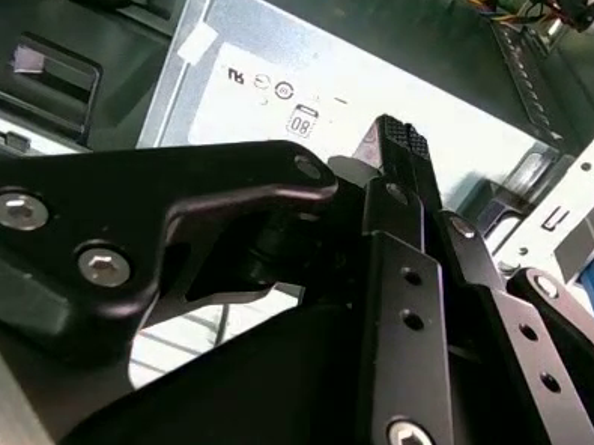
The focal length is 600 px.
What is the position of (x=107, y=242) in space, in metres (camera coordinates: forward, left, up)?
(0.078, 0.024, -0.002)

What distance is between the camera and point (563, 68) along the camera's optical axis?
0.852 ft

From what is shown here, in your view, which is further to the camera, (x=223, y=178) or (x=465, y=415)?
(x=223, y=178)

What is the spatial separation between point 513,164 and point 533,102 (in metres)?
0.039

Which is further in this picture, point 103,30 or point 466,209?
point 103,30

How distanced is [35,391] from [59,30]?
0.289 metres

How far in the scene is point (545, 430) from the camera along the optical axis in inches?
2.77

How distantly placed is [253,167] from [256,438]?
0.169 feet

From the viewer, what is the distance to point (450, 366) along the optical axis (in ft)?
0.291

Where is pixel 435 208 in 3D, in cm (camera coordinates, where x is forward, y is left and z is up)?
(12.8, -3.0, 0.3)

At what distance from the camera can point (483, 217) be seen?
0.701 ft

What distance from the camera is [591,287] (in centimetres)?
36.4

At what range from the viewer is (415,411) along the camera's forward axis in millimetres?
67

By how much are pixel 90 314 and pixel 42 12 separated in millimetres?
301

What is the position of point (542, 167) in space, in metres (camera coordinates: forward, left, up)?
(0.208, -0.089, 0.020)

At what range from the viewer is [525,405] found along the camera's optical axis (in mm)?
76

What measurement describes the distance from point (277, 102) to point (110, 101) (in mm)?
107

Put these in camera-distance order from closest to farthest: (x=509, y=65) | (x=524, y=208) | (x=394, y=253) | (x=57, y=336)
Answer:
(x=57, y=336)
(x=394, y=253)
(x=524, y=208)
(x=509, y=65)

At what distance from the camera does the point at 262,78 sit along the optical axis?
20.5 centimetres

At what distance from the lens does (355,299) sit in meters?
0.090

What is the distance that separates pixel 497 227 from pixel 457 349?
13.2 cm

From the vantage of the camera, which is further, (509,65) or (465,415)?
(509,65)

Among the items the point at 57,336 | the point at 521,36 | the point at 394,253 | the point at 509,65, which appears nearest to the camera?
the point at 57,336
